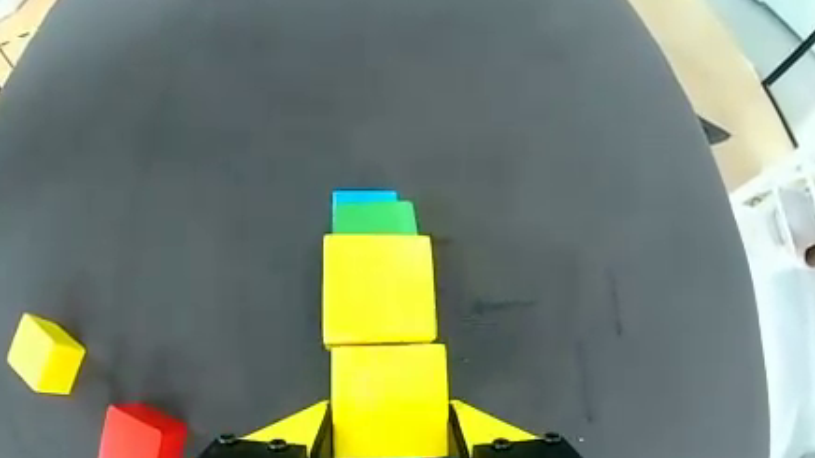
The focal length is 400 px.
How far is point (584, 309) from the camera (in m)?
0.20
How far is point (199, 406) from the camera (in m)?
0.16
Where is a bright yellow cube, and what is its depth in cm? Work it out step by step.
Pixel: (378, 277)
Edge pixels: (325, 290), (433, 285)
Apparent size = sqrt((433 - 325)^2 + (290 - 285)^2) = 108 px
Physical size: about 2.9 cm
Distance from the camera = focal length * physical size / apparent size = 400 * 2.9 / 108 = 10.7 cm
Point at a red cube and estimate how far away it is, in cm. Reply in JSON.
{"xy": [141, 449], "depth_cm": 12.6}
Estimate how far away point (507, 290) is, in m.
0.20
